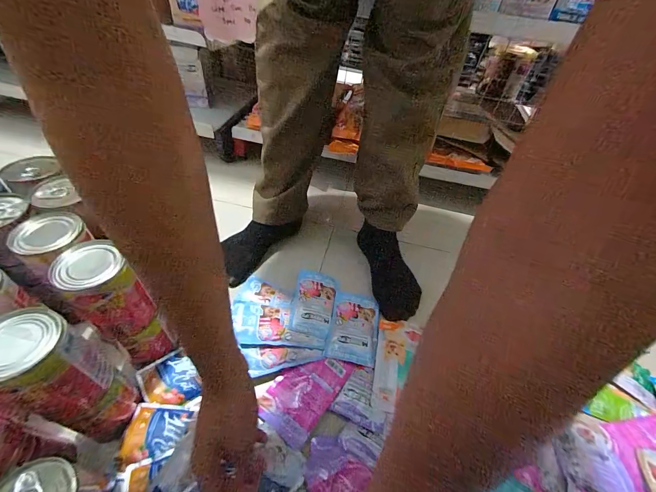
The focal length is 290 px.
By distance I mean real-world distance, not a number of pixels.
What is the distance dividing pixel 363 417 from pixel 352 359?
0.085 meters

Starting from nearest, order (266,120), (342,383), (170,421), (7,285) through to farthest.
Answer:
(7,285) → (170,421) → (342,383) → (266,120)

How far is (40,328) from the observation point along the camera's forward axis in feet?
0.898

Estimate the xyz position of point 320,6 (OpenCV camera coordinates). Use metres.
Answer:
(-0.011, -0.360, 0.441)

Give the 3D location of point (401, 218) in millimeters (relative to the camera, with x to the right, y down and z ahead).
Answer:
(155, -58, 615)

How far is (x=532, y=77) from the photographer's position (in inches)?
39.38

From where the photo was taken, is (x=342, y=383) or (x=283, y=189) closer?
(x=342, y=383)

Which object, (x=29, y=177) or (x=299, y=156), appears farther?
(x=299, y=156)

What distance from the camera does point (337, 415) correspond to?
43.6 centimetres

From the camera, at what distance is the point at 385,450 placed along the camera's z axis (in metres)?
0.395

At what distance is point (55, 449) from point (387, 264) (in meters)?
0.581

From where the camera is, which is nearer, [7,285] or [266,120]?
[7,285]

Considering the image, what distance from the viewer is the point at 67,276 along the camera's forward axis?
1.041 ft

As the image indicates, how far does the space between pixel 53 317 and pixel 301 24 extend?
49.7 cm

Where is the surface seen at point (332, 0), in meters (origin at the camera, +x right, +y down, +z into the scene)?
(0.007, -0.366, 0.438)

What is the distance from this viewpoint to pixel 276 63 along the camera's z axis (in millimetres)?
482

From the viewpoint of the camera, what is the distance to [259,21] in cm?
46.0

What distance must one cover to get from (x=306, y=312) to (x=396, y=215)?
27.6 centimetres

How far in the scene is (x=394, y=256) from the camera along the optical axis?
619mm

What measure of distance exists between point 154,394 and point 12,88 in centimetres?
136.9

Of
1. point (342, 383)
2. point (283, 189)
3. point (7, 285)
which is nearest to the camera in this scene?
point (7, 285)

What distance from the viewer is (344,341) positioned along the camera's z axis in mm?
503

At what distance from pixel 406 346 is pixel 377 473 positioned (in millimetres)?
181
